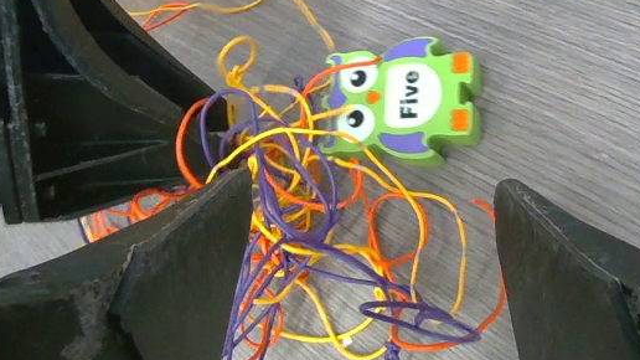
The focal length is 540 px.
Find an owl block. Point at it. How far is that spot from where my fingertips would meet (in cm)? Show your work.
Where the fingertips would meet: pixel (370, 186), depth ≈ 14.9 cm
Owl block: pixel (406, 96), depth ≈ 23.2 cm
Forward = object depth − fingertip depth = 23.2 − 14.9 = 8.3 cm
Right of the fingertips ≈ 1.4 cm
Down from the fingertips ≈ -3.0 cm
Straight-line distance = √(forward² + right² + down²) = √(8.3² + 1.4² + (-3.0)²) = 8.9 cm
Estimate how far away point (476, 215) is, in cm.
22.5
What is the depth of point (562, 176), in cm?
21.7
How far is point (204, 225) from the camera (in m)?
0.111
